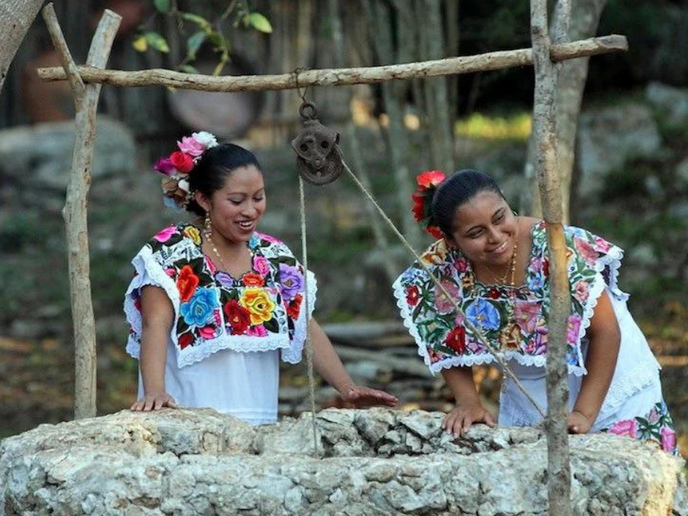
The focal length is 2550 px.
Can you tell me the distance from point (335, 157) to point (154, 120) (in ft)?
68.7

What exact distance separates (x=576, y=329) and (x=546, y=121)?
4.44ft

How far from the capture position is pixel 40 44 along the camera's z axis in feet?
90.3

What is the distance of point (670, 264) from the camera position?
57.1 feet

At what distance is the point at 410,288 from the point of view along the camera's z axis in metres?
7.53

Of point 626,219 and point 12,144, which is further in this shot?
point 12,144

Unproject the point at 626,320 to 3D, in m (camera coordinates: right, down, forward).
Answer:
(0.85, 0.19, 7.62)

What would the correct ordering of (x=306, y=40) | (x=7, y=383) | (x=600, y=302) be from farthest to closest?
(x=306, y=40) → (x=7, y=383) → (x=600, y=302)

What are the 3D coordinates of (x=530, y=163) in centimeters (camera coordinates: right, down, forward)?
(78, -39, 1056)

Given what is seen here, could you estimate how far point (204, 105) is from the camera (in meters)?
27.2

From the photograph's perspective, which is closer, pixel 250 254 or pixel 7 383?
pixel 250 254

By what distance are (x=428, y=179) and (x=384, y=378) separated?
5.83 m

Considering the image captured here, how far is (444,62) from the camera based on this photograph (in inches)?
257

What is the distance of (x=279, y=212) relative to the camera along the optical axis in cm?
2180

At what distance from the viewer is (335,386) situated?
789 cm

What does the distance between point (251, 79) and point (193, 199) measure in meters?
1.21

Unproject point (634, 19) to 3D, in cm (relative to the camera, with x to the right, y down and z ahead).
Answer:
(263, -216, 2304)

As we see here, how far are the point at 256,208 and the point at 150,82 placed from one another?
2.66ft

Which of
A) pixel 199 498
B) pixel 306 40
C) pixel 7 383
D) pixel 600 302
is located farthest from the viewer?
pixel 306 40

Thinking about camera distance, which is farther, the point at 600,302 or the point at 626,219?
the point at 626,219

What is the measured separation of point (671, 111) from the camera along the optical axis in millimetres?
22145

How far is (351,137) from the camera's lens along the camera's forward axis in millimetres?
15680

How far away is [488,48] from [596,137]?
5.29 metres
